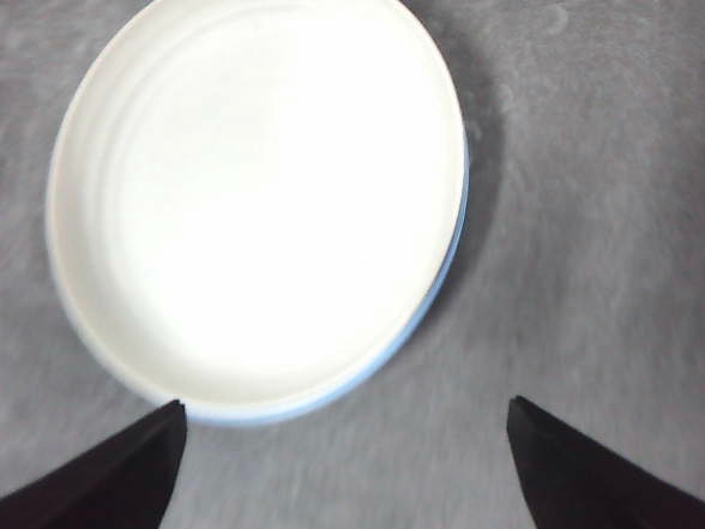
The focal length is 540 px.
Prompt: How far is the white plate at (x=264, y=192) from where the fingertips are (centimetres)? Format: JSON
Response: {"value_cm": 17}

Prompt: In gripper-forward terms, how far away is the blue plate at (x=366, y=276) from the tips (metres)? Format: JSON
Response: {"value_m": 0.12}

